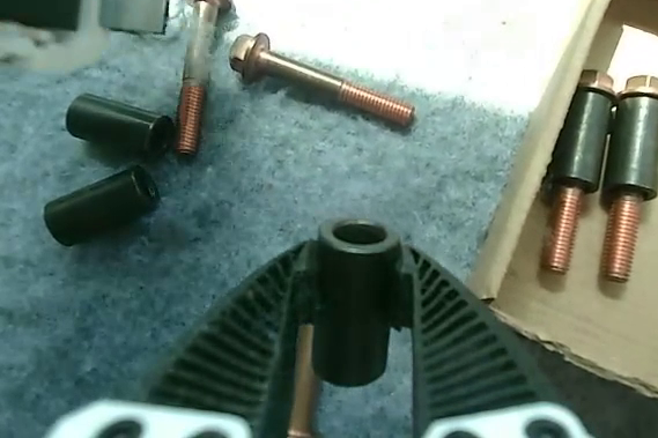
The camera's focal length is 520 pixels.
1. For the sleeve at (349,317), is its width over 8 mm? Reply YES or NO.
YES
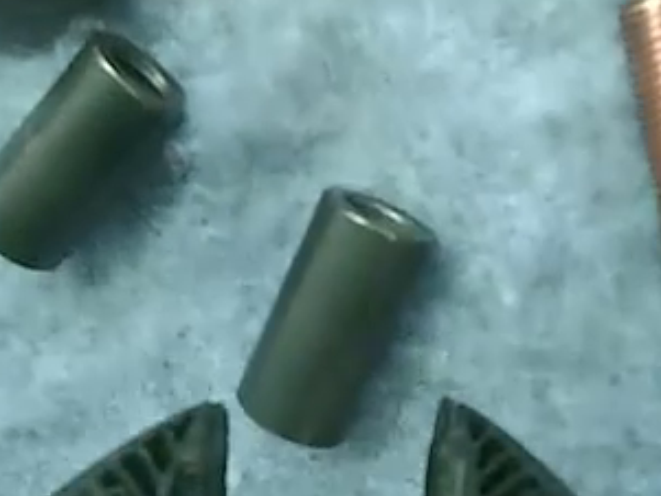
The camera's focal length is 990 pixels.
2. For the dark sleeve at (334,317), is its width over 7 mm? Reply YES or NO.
YES
